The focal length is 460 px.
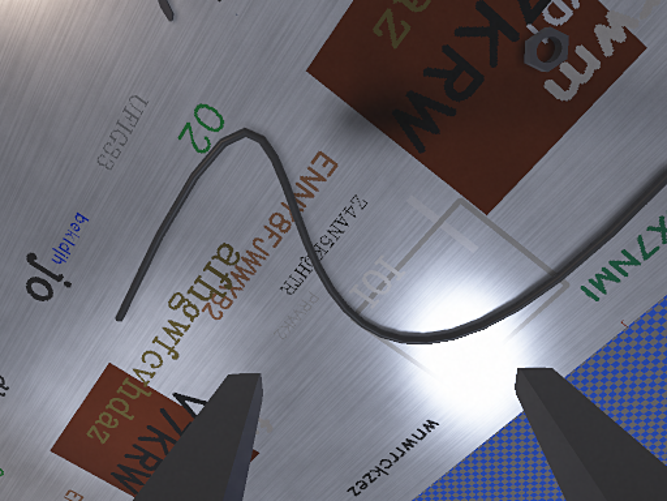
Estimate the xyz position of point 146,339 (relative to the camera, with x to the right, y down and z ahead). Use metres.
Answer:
(-0.142, 0.068, 0.351)

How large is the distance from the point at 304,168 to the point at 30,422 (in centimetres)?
32.5

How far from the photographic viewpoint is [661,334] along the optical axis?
115.6 cm

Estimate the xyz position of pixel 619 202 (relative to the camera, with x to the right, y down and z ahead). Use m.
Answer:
(0.176, -0.029, 0.285)

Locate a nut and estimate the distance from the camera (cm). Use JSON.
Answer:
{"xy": [558, 54], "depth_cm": 24.9}

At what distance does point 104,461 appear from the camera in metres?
0.405

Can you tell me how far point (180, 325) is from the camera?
1.129ft

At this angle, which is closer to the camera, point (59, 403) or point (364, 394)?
point (364, 394)

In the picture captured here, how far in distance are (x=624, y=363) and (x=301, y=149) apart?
1.242m

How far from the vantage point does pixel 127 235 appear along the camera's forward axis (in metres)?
0.319

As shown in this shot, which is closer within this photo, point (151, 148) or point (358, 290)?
point (151, 148)

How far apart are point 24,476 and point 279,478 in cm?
23.5

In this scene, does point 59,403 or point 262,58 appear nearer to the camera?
point 262,58

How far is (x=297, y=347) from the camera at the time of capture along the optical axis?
13.55 inches

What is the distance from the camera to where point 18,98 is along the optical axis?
0.287m

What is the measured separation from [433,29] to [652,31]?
11.6 centimetres

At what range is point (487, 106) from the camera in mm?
269

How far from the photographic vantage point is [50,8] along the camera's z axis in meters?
0.266
